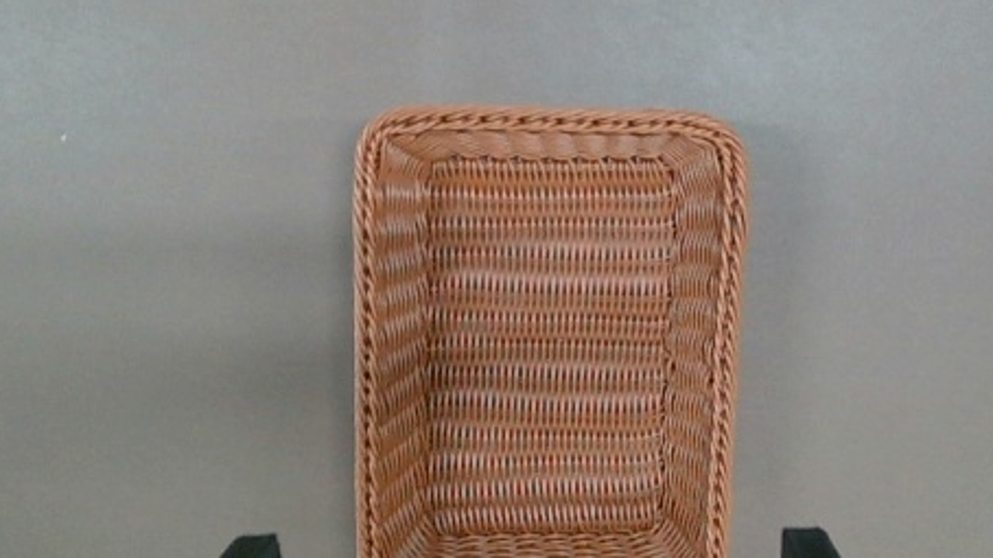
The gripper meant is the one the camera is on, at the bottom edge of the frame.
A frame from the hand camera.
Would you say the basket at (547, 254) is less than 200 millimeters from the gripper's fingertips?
No
